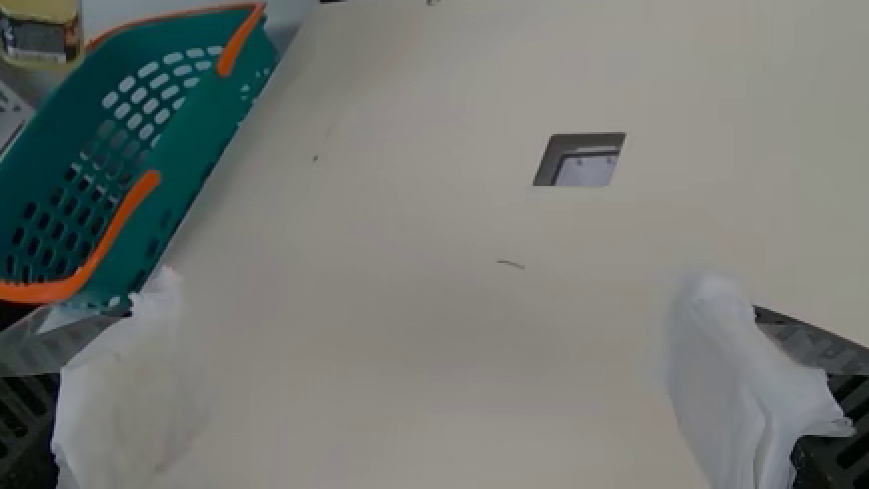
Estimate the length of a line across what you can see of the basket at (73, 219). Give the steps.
True size ≈ 39.3 cm
Opposite edges: (6, 299), (249, 4)
Size in the image = √((249 - 6)² + (299 - 4)²) = 382 px
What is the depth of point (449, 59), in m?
0.714
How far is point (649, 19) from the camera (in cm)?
63.3
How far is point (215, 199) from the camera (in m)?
0.752
